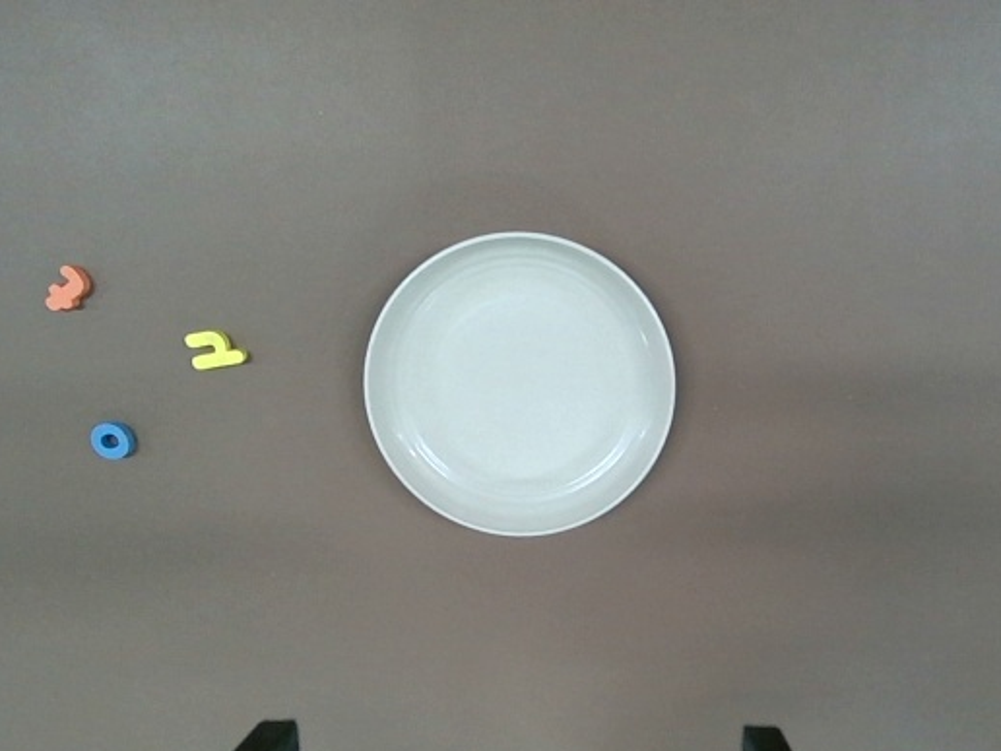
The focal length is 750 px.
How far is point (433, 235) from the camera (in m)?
0.470
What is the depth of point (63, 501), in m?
0.521
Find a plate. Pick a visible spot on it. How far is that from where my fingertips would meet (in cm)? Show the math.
Where the fingertips would meet: at (527, 742), depth ≈ 16.4 cm
Plate: at (522, 369), depth ≈ 49.6 cm
Ahead = object depth − fingertip depth = 49.6 − 16.4 = 33.2 cm
Right of the fingertips ≈ -2.5 cm
Down from the fingertips ≈ -12.5 cm
Straight-line distance = √(ahead² + right² + down²) = √(33.2² + (-2.5)² + (-12.5)²) = 35.6 cm
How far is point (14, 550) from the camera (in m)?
0.532
